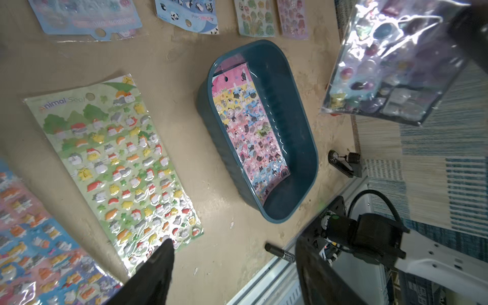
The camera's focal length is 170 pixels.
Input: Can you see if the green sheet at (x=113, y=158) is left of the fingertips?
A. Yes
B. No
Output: A.
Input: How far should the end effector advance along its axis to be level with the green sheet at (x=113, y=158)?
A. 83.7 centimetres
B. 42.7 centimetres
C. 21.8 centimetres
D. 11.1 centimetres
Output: D.
